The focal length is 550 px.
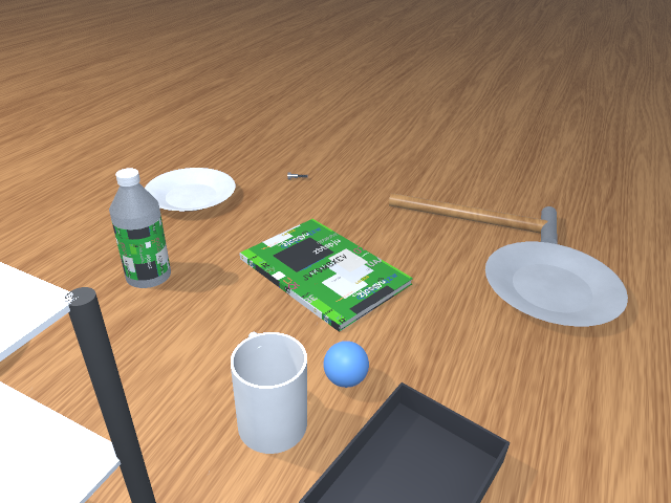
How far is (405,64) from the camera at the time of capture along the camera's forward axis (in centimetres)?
181.7

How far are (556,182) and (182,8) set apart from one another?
1897mm

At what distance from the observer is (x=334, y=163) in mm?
1203

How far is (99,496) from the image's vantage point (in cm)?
56.5

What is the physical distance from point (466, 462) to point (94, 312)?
440 millimetres

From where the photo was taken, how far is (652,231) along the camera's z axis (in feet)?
3.328

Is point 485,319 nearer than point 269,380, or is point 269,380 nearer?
point 269,380

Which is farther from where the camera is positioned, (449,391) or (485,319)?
(485,319)

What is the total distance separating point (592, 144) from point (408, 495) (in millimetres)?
1064

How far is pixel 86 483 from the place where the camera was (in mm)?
404

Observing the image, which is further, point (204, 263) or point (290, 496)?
point (204, 263)

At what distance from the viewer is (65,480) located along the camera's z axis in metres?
0.405

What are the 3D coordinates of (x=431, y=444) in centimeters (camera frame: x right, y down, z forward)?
(10.8, 21.9, 62.3)

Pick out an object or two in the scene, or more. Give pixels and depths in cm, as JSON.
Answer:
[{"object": "bottle", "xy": [138, 232], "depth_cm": 78.3}, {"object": "mug", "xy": [269, 407], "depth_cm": 56.6}, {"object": "plate", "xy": [191, 189], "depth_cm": 108.6}, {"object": "book", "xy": [326, 272], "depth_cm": 86.3}]

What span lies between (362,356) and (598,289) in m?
0.425

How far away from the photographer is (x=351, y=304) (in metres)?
0.804

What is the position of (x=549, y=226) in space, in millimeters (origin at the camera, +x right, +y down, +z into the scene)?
(376, -43, 966)

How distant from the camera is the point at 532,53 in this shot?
196.3 cm
